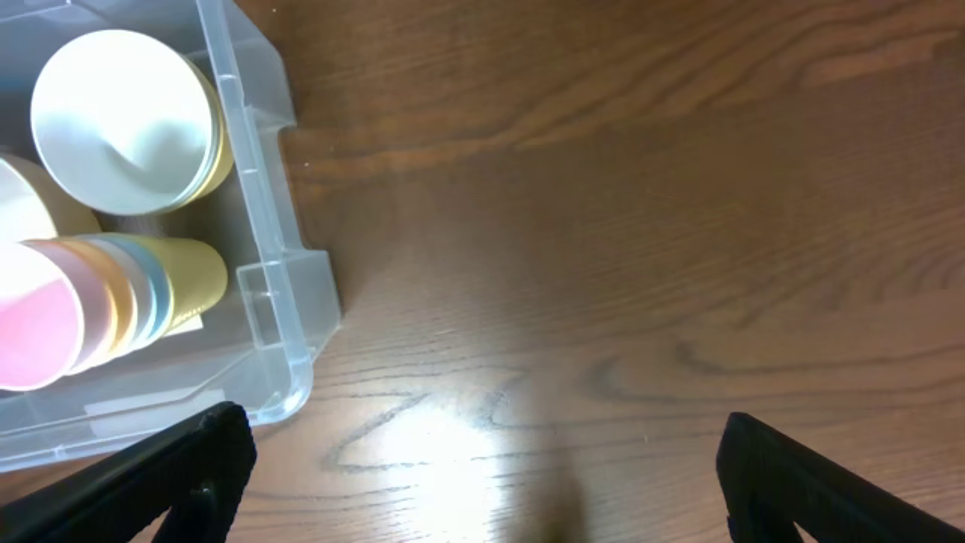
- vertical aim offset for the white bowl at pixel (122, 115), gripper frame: up 28 millimeters
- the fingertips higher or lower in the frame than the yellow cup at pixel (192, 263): lower
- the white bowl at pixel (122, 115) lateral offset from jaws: left 253 millimeters
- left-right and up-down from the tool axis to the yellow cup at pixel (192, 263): left 204 millimeters, then down 68 millimeters
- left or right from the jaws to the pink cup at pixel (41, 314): left
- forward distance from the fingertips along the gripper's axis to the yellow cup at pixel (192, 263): 242 millimeters
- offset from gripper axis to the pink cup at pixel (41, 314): left 220 millimeters, then down 50 millimeters
